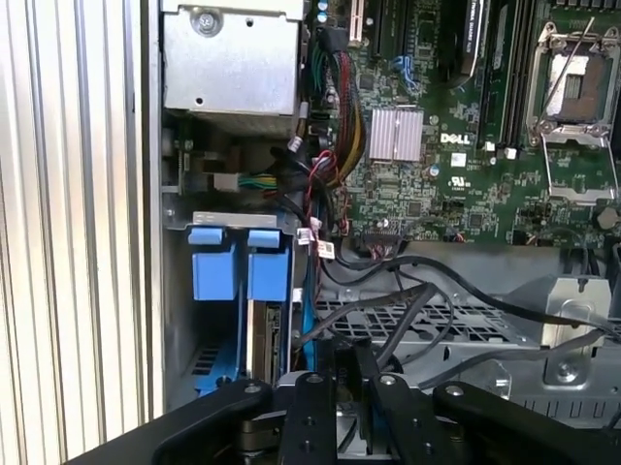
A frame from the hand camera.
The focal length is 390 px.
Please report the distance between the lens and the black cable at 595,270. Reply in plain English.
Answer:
The camera is separated from the black cable at 595,270 by 36.5 centimetres.
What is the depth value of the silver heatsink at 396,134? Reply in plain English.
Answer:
The distance from the camera to the silver heatsink at 396,134 is 32.5 centimetres.
